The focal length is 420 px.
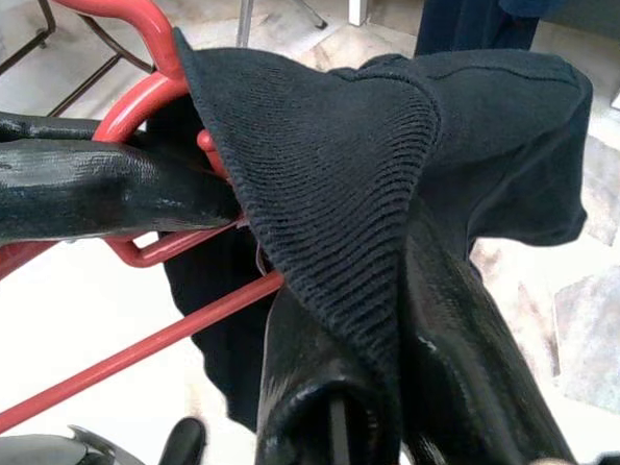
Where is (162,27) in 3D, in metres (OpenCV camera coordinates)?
(-0.030, -0.041, 0.084)

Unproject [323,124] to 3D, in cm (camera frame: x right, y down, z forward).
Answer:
(0.3, -2.1, 8.3)

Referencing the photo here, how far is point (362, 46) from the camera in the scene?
1.181 m

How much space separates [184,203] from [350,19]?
50.59 inches

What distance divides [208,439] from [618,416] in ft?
2.364

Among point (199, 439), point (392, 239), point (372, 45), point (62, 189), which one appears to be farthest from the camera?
point (372, 45)

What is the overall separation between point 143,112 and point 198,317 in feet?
0.184

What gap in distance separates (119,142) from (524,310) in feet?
2.867

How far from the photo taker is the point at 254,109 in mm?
83

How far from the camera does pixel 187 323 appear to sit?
118mm

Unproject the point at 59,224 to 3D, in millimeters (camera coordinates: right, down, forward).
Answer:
(-50, -2, 84)

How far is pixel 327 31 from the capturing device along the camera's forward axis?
122.2 centimetres

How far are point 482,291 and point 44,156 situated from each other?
0.084 meters

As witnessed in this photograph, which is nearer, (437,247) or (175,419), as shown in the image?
(437,247)

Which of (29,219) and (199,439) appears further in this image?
(199,439)

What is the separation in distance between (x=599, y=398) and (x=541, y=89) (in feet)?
2.697

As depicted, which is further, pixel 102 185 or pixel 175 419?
pixel 175 419

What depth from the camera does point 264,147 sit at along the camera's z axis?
0.074m

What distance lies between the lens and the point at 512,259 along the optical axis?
861mm

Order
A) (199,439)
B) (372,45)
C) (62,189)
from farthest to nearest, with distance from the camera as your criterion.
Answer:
(372,45) > (199,439) > (62,189)

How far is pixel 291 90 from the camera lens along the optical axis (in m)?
0.093

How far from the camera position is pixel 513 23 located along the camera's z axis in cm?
64.4

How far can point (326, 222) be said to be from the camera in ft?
0.204
